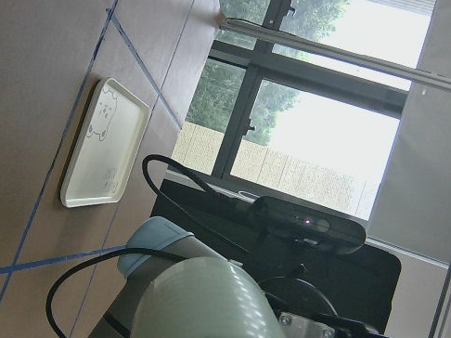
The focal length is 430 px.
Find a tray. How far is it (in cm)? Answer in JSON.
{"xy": [115, 123], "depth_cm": 81.8}
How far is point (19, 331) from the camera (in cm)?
70.0
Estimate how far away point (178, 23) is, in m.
1.003
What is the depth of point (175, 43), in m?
1.032
